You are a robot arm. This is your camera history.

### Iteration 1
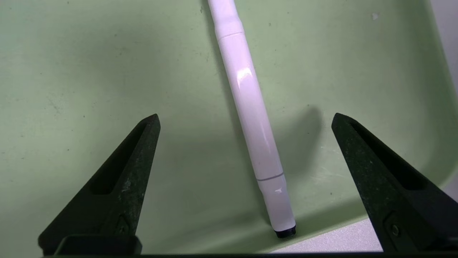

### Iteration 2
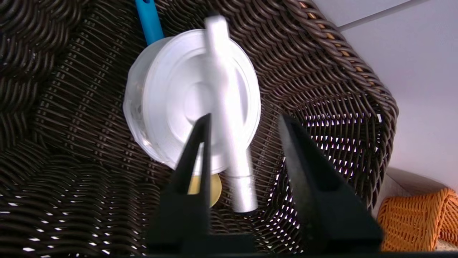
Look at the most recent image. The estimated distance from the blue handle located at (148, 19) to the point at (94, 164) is 4.8 in.
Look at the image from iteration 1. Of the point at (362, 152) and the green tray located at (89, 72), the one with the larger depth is the green tray located at (89, 72).
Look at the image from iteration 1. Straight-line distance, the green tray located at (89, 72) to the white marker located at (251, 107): 4.0 in.
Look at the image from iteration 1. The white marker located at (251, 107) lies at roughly 5.1 in from the camera.
